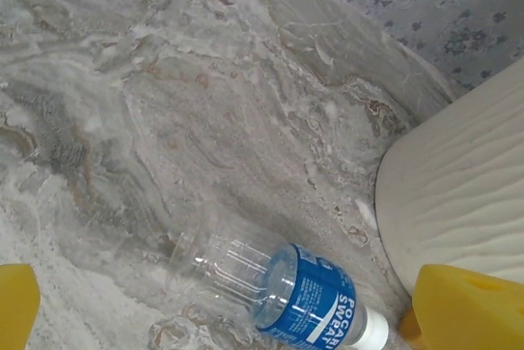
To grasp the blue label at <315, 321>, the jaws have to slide right.
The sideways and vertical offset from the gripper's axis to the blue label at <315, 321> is 5.7 centimeters right and 13.1 centimeters down.
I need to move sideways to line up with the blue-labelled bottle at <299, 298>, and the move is 4.7 centimeters right.
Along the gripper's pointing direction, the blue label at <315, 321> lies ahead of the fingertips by 9.7 centimeters.
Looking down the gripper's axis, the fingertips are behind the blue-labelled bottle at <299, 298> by 10.3 centimeters.
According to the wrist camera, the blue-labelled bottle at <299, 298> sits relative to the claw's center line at 11.7 centimeters down.
